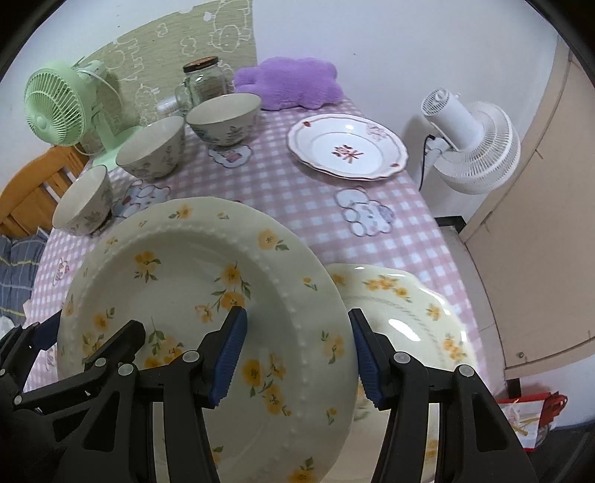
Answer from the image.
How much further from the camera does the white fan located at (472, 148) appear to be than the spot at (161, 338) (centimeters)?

26.4

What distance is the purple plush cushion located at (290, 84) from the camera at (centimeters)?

35.8

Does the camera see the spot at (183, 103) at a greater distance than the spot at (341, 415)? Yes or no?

yes

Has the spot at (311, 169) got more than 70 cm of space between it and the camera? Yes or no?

no

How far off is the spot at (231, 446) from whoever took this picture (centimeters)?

9.1

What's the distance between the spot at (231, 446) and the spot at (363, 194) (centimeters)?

29.0

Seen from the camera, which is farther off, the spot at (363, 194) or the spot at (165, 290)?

spot at (363, 194)

